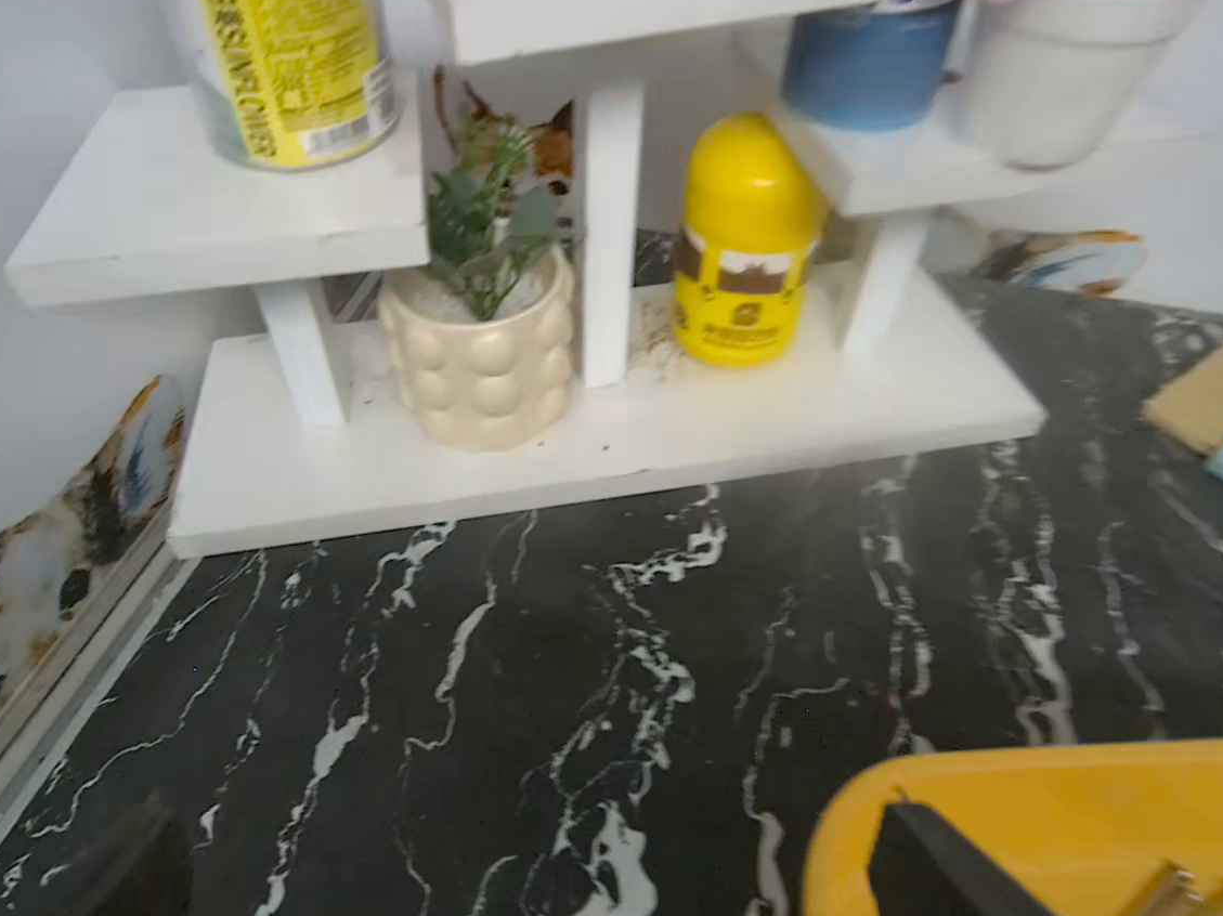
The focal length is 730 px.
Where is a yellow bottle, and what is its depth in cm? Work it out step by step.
Position in the image: (756, 207)
Endpoints: (724, 365), (769, 123)
Size in the image = sqrt((769 - 724)^2 + (365 - 123)^2) = 246 px
Physical size: about 11.9 cm
Depth = focal length * physical size / size in the image = 730 * 11.9 / 246 = 35.3 cm
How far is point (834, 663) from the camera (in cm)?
31.8
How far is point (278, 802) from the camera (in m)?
0.286
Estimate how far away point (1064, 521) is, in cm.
36.2
